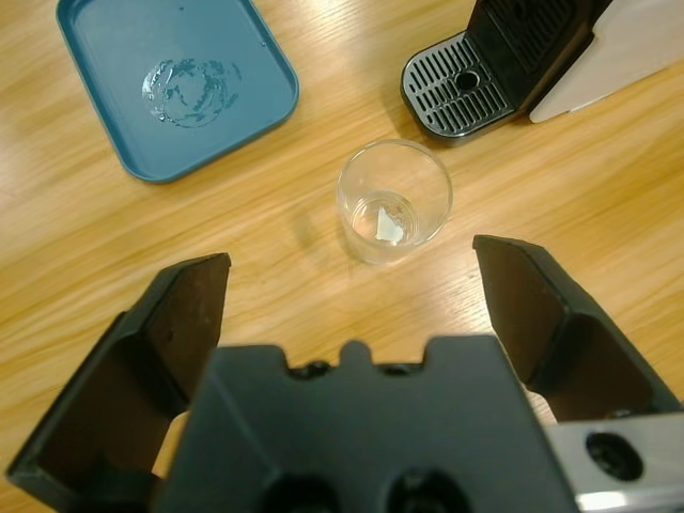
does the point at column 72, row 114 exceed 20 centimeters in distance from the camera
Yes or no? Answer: Yes.
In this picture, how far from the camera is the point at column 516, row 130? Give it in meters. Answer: 0.286 meters.
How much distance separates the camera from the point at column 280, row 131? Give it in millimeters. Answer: 287 millimeters.
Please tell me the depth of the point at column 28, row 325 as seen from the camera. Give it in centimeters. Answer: 26.6 centimeters.
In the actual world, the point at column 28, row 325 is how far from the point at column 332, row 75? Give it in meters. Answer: 0.347 meters.
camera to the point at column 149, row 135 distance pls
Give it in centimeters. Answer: 28.5 centimeters.
